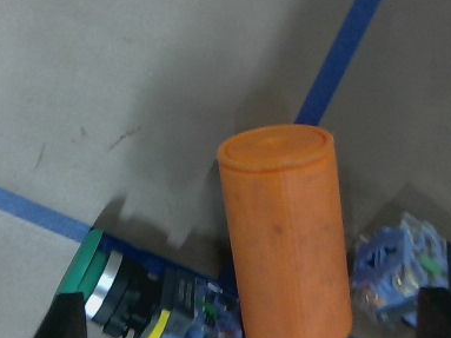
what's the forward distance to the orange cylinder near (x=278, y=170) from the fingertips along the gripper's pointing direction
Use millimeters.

The orange cylinder near (x=278, y=170): 41 mm.

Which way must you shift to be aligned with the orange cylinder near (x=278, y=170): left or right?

From what I can see, right.

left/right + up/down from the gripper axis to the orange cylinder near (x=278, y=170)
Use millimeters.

The gripper should go 14 mm right and 30 mm up.

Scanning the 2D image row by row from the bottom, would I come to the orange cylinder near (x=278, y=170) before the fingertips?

No.

